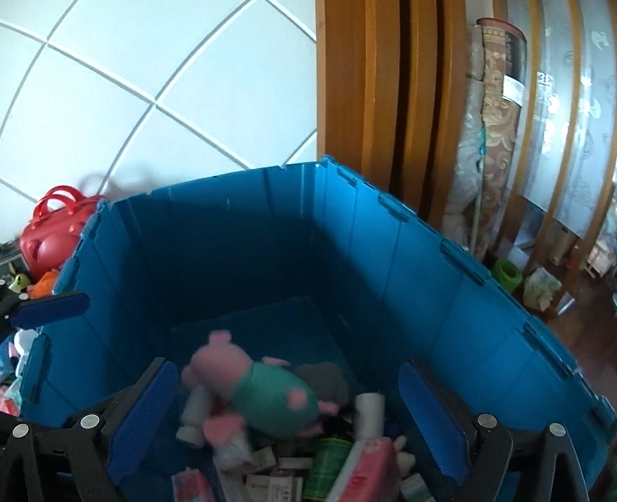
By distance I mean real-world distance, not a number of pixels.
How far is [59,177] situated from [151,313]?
553 mm

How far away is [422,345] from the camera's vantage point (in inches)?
11.66

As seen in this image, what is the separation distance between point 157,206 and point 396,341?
42.1 cm

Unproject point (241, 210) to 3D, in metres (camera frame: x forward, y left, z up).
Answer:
(0.486, 0.116, 0.072)

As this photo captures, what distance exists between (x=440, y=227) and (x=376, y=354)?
776mm

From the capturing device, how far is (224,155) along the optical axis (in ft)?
2.467

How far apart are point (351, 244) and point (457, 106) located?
713 mm

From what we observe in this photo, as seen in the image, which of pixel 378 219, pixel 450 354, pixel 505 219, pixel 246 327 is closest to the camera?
pixel 450 354

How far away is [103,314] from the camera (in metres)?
0.265

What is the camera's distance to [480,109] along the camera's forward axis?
807 mm

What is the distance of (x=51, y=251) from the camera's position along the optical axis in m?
0.502

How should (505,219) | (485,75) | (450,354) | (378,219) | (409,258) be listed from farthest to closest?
(505,219) → (485,75) → (378,219) → (409,258) → (450,354)

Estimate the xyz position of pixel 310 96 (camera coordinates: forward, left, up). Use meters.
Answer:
(0.743, -0.013, 0.451)

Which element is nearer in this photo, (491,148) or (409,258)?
(409,258)

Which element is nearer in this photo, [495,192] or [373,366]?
[373,366]

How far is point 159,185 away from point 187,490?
0.738 m

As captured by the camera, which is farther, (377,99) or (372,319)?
(377,99)

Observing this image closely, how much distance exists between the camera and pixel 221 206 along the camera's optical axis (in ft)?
1.537

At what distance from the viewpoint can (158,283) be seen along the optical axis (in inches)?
18.96

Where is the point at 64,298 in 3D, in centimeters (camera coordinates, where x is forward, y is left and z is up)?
(12.3, 14.6, -2.5)

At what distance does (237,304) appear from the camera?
1.864 ft

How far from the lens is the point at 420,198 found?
95.5 cm

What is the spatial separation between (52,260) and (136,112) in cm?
44.5
